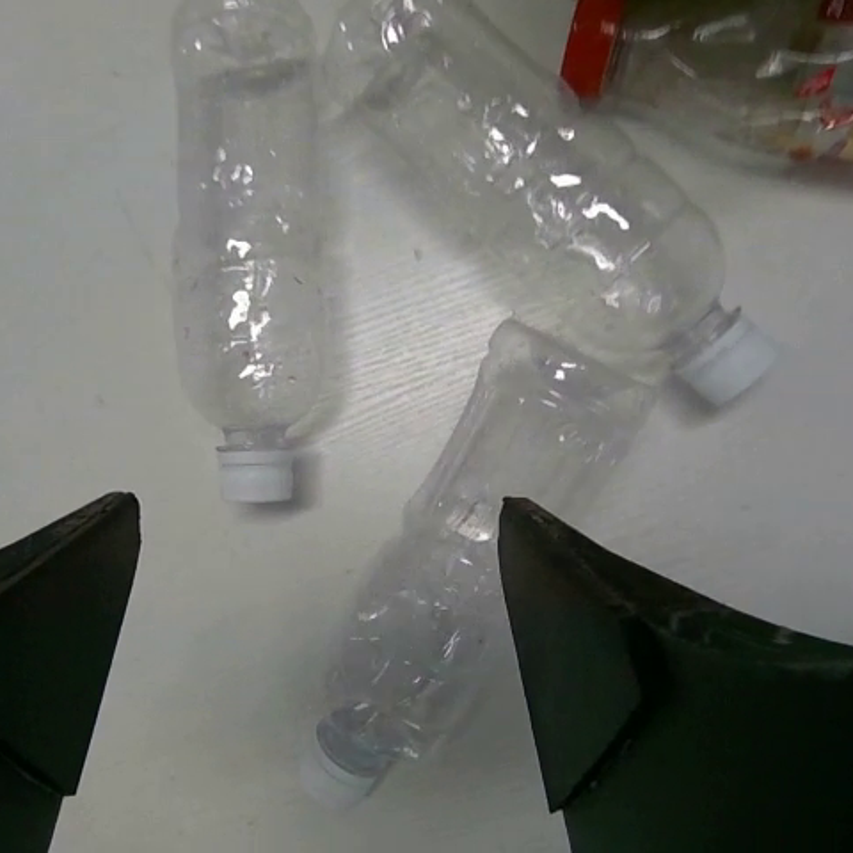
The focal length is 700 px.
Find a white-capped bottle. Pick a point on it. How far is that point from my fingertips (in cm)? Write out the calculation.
Where the fingertips would meet: pixel (315, 512), depth ≈ 14.9 cm
White-capped bottle: pixel (615, 258), depth ≈ 29.5 cm
Ahead = object depth - fingertip depth = 29.5 - 14.9 = 14.6 cm
Right of the fingertips ≈ 12.2 cm
Down from the fingertips ≈ -9.1 cm
Straight-line distance = sqrt(ahead^2 + right^2 + down^2) = sqrt(14.6^2 + 12.2^2 + (-9.1)^2) = 21.1 cm
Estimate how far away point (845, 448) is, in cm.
28.1
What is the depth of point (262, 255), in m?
0.271
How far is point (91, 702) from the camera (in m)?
0.125
